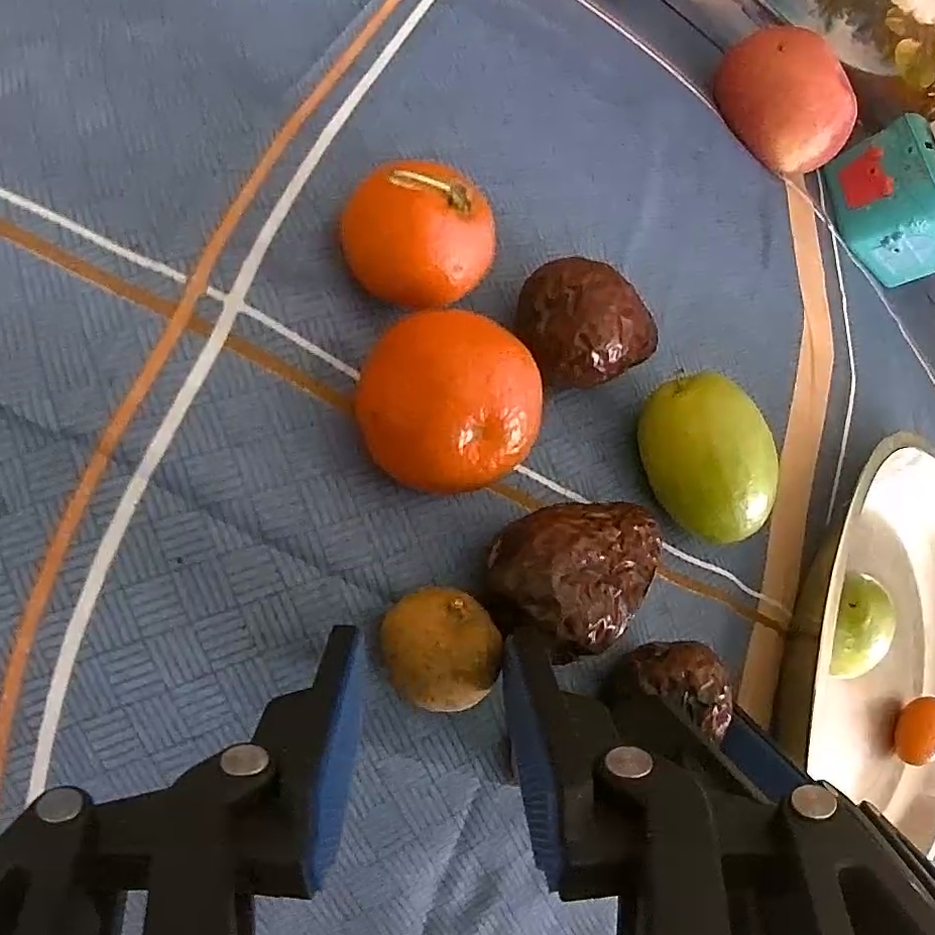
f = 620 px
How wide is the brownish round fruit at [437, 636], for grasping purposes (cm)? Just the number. 2.4
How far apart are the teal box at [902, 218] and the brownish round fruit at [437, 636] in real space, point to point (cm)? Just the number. 34.0
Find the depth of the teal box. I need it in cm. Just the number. 24.6
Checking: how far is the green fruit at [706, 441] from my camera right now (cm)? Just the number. 14.9
